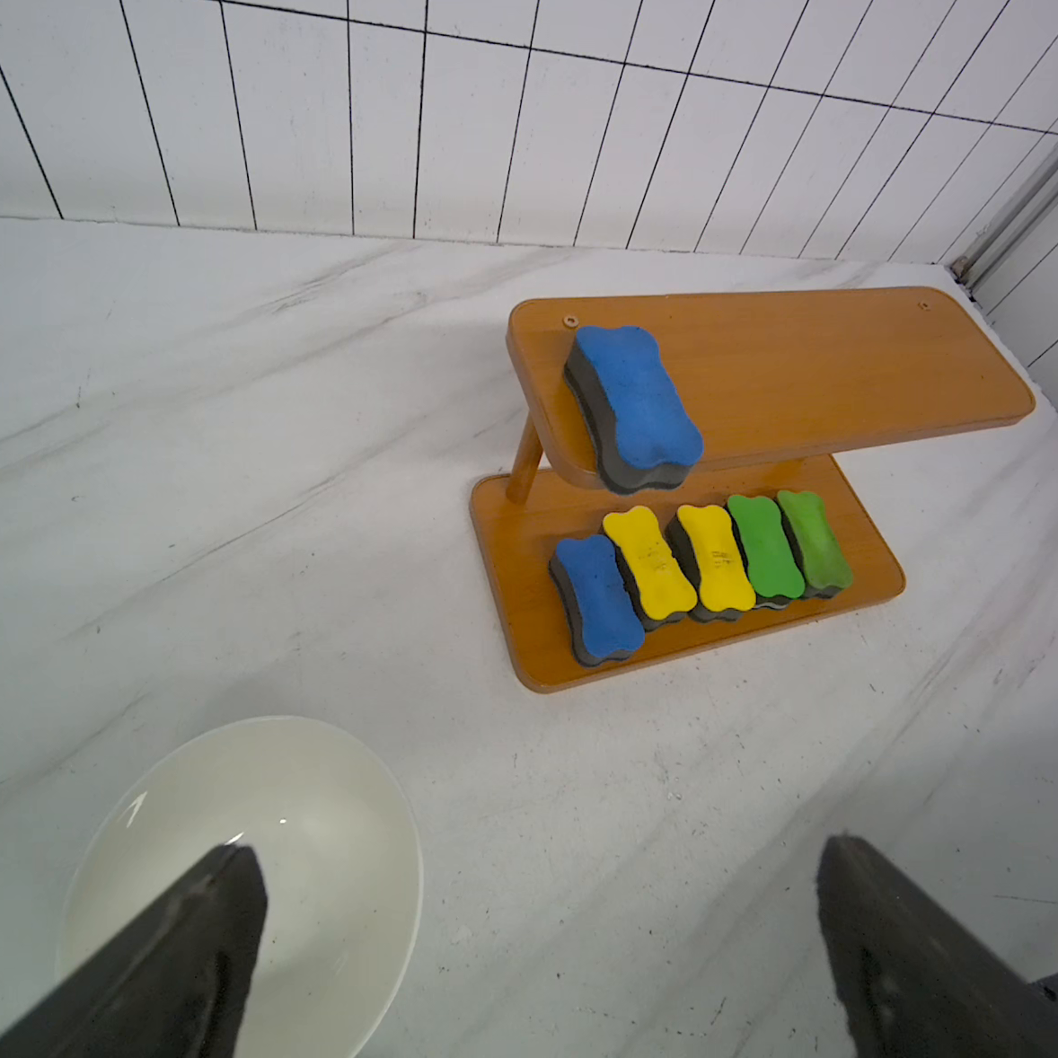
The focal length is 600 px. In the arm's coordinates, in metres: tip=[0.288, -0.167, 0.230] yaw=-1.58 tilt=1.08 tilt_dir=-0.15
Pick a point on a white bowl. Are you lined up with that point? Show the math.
White bowl: pixel (301, 800)
Going straight down, the gripper lands at: (417, 916)
Offset right in the picture ≈ -0.050 m
Offset up in the picture ≈ 0.042 m
Picture right, in the arm's axes = (cos(yaw), sin(yaw)) = (cos(-1.58), sin(-1.58)) = (-0.009, -1.000)
Picture up, in the arm's axes = (-sin(yaw), cos(yaw)) = (1.000, -0.009)
Move = offset right * picture right + offset up * picture up = -0.050 * (-0.009, -1.000) + 0.042 * (1.000, -0.009) = (0.042, 0.050) m
Target = tip + move = (0.288, -0.167) + (0.042, 0.050) = (0.330, -0.117) m
Length of the move = sqrt(0.042^2 + 0.050^2) = 0.065 m
Lined up (within 0.02 m)? 0.065 >= 0.02, so no
